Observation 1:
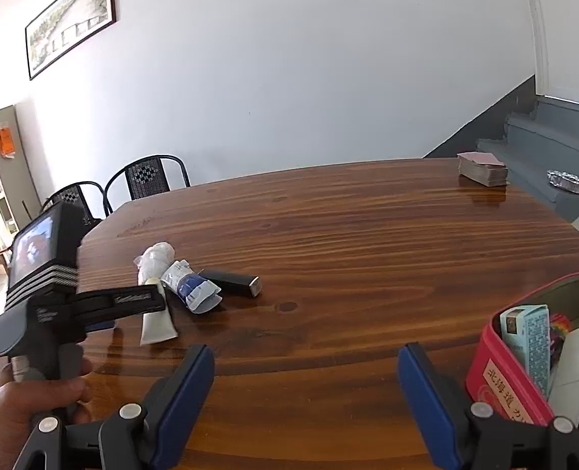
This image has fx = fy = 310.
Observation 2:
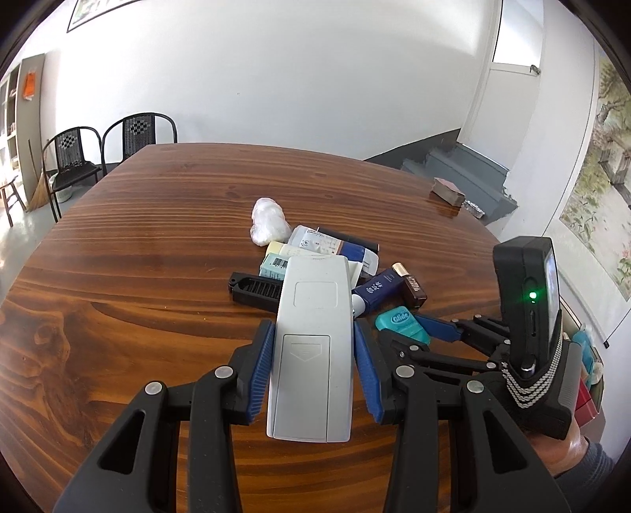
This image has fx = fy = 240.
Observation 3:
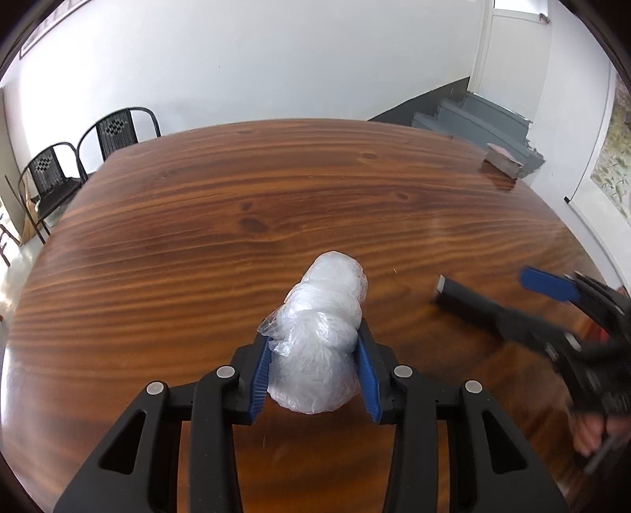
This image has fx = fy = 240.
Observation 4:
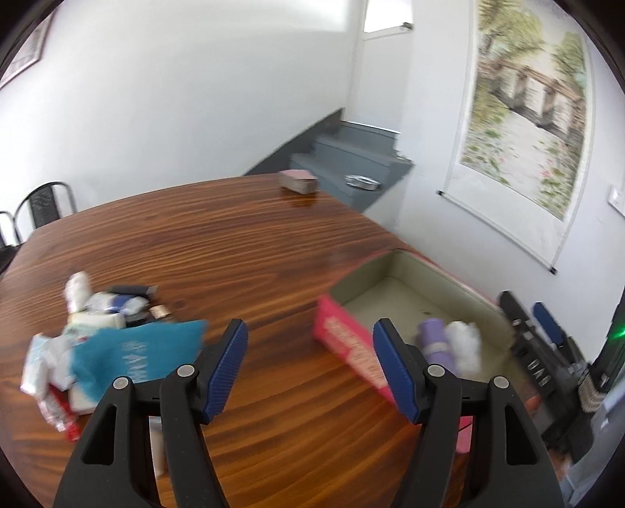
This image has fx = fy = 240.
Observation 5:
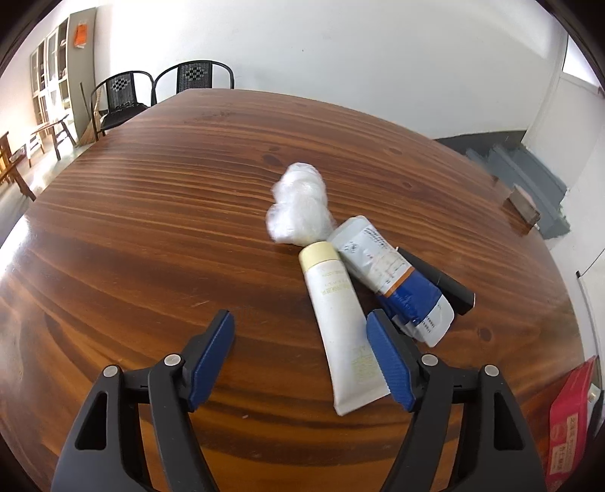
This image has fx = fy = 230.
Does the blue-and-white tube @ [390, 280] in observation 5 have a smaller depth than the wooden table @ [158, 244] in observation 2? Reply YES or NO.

YES

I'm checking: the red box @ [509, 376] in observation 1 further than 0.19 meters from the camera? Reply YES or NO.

NO

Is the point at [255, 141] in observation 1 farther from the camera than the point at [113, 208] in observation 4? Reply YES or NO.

YES

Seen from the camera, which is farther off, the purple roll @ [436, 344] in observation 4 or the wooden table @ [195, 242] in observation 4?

the wooden table

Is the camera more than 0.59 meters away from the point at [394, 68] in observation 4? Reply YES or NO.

YES

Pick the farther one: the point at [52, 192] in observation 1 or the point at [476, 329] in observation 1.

the point at [52, 192] in observation 1

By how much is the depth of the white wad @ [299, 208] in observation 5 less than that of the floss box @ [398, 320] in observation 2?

0.053 meters

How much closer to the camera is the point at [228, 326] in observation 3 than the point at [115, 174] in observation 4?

1.152 meters

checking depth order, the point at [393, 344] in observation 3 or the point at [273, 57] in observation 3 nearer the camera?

the point at [393, 344] in observation 3

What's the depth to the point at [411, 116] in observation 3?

1.516 meters

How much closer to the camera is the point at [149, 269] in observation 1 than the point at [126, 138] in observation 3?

0.715 meters

